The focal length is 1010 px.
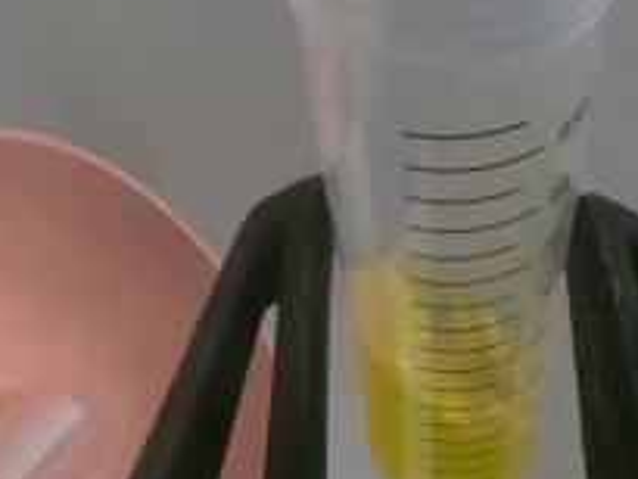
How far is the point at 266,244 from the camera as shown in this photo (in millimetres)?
119

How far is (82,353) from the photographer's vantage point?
292 mm

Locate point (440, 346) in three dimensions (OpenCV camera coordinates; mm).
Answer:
(16, 14, 131)

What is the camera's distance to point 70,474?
0.916 feet

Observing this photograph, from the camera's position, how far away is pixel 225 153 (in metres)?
0.328

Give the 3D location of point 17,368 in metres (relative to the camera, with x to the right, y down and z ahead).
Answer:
(-0.083, 0.036, 0.281)

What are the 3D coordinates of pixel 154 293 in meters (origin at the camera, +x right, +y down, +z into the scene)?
(-0.047, 0.016, 0.296)

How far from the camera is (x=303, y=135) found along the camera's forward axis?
12.57 inches

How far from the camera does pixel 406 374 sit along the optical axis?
138 mm

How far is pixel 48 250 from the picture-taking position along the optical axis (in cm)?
27.8

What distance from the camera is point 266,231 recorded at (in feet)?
0.396

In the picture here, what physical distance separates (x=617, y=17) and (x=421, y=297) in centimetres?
18.7

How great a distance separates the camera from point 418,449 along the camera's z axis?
0.482 feet
